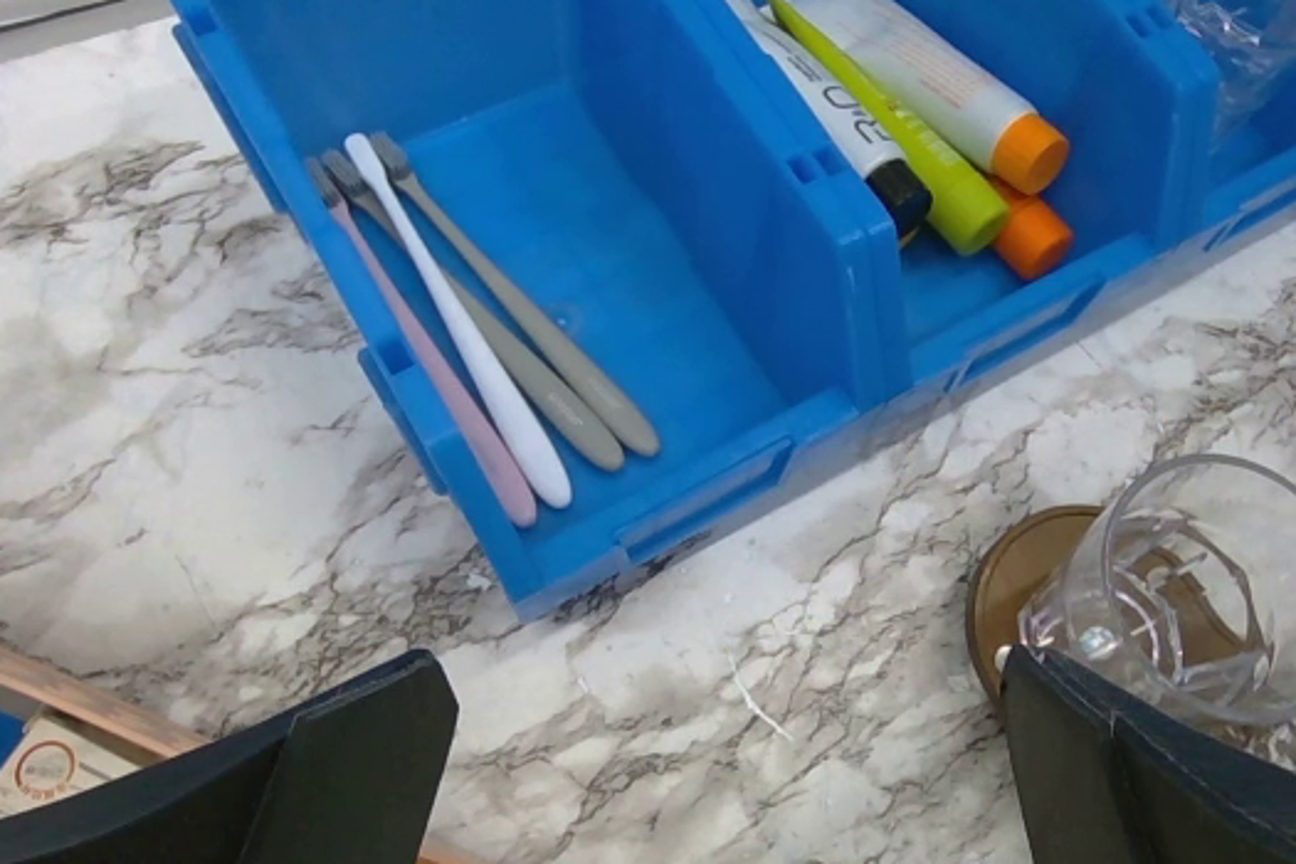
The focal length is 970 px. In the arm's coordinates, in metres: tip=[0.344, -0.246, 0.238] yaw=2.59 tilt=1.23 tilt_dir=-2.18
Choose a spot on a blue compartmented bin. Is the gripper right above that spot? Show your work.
Blue compartmented bin: at (573, 92)
Spot straight below the gripper: (665, 808)
Error right in the image ≈ -0.050 m
Error up in the image ≈ 0.313 m
Image right, in the arm's axes = (cos(yaw), sin(yaw)) = (cos(2.59), sin(2.59)) = (-0.852, 0.524)
Image up, in the arm's axes = (-sin(yaw), cos(yaw)) = (-0.524, -0.852)
Move = error right · image right + error up · image up = -0.050 · (-0.852, 0.524) + 0.313 · (-0.524, -0.852) = (-0.121, -0.293) m
Goal = tip + move = (0.344, -0.246) + (-0.121, -0.293) = (0.223, -0.539) m
Length of the move = √((-0.121)² + (-0.293)²) = 0.317 m
Lined up (within 0.02 m)? 0.317 ≥ 0.02, so no
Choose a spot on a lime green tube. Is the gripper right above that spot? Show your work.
Lime green tube: at (968, 216)
Spot straight below the gripper: (665, 808)
Error right in the image ≈ 0.118 m
Error up in the image ≈ 0.237 m
Image right, in the arm's axes = (cos(yaw), sin(yaw)) = (cos(2.59), sin(2.59)) = (-0.852, 0.524)
Image up, in the arm's axes = (-sin(yaw), cos(yaw)) = (-0.524, -0.852)
Move = error right · image right + error up · image up = 0.118 · (-0.852, 0.524) + 0.237 · (-0.524, -0.852) = (-0.225, -0.140) m
Goal = tip + move = (0.344, -0.246) + (-0.225, -0.140) = (0.119, -0.386) m
Length of the move = √((-0.225)² + (-0.140)²) = 0.265 m
Lined up (within 0.02 m)? 0.265 ≥ 0.02, so no
